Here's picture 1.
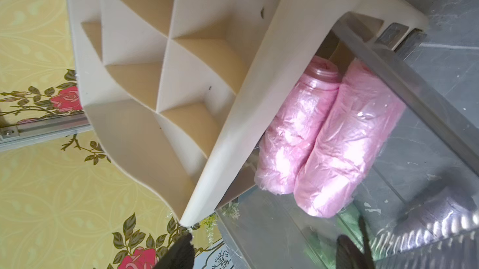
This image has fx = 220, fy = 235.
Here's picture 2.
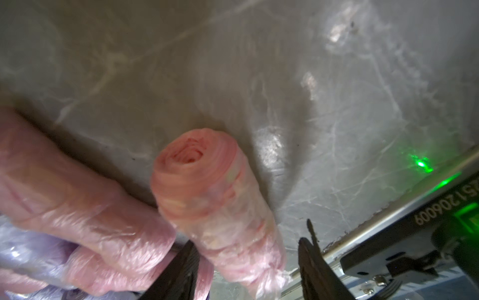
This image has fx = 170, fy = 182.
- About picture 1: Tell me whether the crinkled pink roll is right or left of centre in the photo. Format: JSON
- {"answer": "right"}
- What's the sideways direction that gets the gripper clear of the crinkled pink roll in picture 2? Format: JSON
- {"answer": "right"}
